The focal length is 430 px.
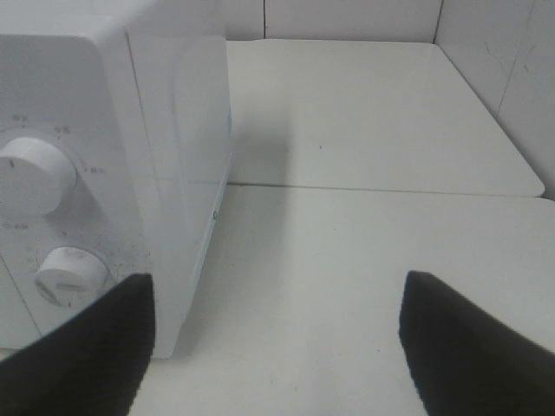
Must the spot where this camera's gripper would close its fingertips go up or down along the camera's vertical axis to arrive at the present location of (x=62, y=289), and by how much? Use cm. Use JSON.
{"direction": "down", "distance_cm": 2.6}

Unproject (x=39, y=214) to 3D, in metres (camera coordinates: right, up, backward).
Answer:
(-0.132, -0.013, -0.243)

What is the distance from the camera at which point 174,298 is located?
1.031ft

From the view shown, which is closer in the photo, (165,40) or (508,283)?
(165,40)

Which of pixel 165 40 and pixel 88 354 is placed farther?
pixel 165 40

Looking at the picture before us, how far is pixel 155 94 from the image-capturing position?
10.07 inches

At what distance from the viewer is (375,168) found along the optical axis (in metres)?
0.58

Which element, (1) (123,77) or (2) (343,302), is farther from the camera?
(2) (343,302)

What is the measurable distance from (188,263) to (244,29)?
78.7 cm

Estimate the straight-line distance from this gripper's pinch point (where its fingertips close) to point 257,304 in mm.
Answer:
275

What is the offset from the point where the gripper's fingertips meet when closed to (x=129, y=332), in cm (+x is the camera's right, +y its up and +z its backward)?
(-3.4, -0.1, 2.0)

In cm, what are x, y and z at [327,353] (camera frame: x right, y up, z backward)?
(4.0, -13.0, -34.7)

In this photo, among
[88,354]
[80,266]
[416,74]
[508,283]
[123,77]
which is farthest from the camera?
[416,74]

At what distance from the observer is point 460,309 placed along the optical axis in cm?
9.5

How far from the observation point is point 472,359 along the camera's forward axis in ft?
0.28

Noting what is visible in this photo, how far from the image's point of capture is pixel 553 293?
0.41 m

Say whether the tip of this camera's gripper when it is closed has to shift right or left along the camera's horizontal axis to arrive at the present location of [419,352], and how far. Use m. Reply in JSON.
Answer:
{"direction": "right", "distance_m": 0.035}

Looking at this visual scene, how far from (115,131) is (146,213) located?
57 millimetres

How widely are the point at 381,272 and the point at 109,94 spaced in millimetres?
311

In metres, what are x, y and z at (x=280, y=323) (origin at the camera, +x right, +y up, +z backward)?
(0.003, -0.113, -0.369)

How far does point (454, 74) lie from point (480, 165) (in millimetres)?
355

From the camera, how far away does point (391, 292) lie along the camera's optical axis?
402 mm

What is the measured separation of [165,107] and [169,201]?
0.06 meters

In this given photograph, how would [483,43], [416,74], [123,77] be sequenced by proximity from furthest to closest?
[416,74] → [483,43] → [123,77]

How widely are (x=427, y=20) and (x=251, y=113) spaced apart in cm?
54.1

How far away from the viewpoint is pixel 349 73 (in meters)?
0.87

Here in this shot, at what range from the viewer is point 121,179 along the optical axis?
0.744ft
